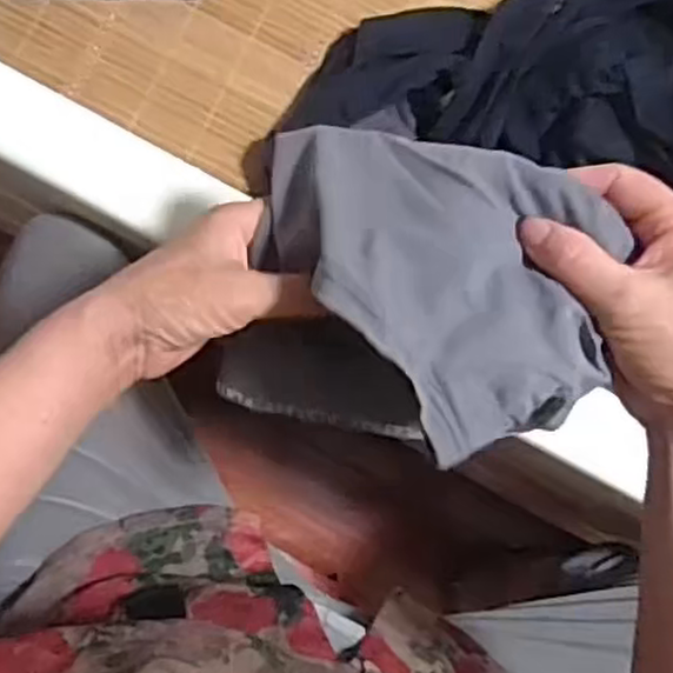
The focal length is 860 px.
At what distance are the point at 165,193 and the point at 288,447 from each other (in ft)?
1.697

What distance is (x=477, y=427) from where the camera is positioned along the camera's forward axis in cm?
35.7

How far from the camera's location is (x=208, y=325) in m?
0.404

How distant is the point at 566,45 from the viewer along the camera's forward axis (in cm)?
60.4

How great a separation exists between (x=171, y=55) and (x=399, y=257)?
35.3 centimetres

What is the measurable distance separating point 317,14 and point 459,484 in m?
0.569

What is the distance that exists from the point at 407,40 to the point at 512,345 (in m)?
0.339

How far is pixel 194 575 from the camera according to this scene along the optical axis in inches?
20.21

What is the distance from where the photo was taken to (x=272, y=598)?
47.0 cm

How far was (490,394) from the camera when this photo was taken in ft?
1.194

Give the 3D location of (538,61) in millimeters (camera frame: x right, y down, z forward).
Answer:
(134, -187, 606)

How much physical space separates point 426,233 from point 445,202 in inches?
0.77

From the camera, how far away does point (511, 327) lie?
37.8 centimetres

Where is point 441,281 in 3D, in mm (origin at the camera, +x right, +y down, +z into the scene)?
(44, -24, 382)

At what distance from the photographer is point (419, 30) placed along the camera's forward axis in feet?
2.092

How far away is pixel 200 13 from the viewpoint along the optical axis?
0.650m

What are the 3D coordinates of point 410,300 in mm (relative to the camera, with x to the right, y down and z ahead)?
(30, -15, 374)
